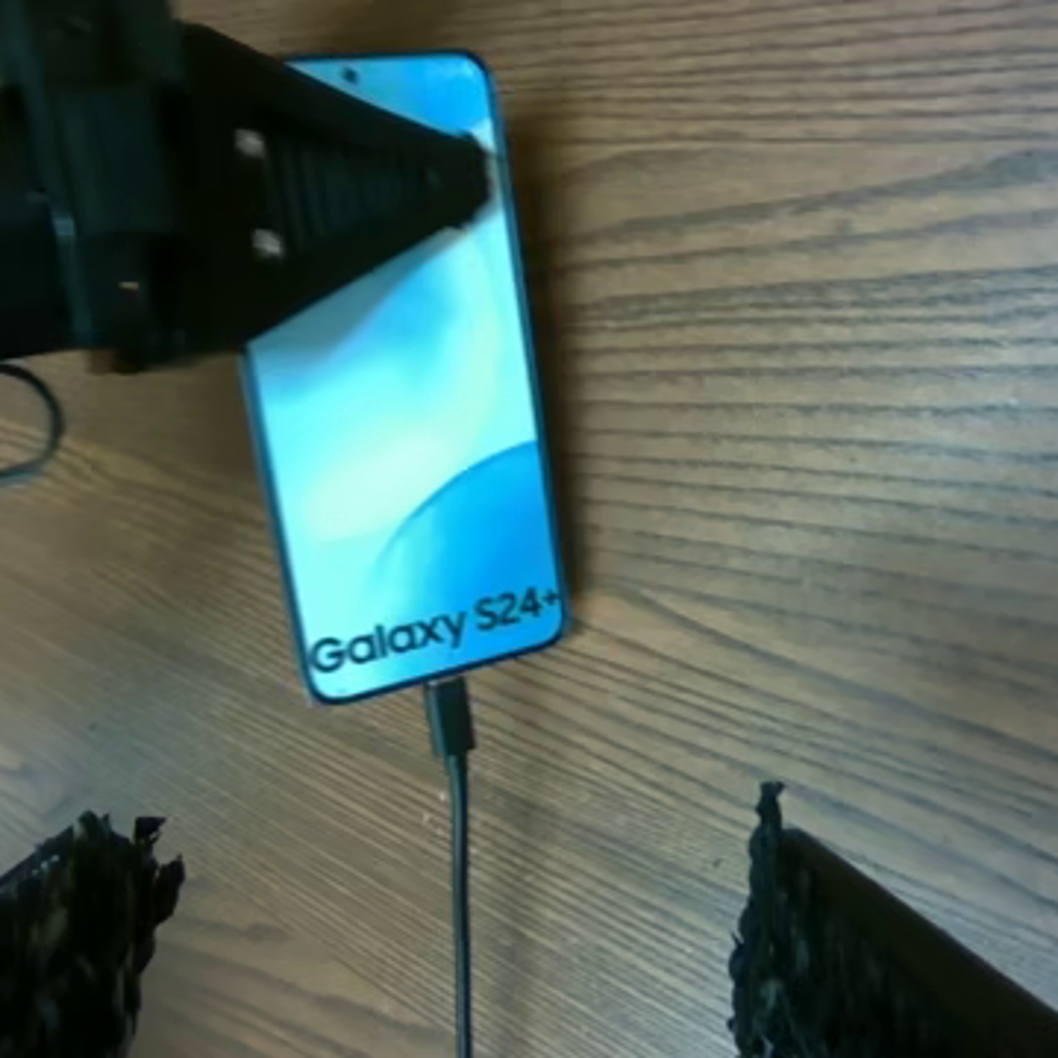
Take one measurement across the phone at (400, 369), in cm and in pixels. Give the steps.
Physical size ≈ 7.4 cm
Edges: (249, 391), (531, 351)
Size in pixels = √((531 - 249)² + (391 - 351)²) = 285 px
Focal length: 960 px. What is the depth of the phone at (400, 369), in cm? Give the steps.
Distance from the camera = focal length · physical size / size in pixels = 960 · 7.4 / 285 = 24.9 cm
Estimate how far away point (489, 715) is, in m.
0.299
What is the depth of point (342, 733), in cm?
33.6
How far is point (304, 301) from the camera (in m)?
0.208
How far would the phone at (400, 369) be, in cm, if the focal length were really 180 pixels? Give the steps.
Distance from the camera = focal length · physical size / size in pixels = 180 · 7.4 / 285 = 4.7 cm
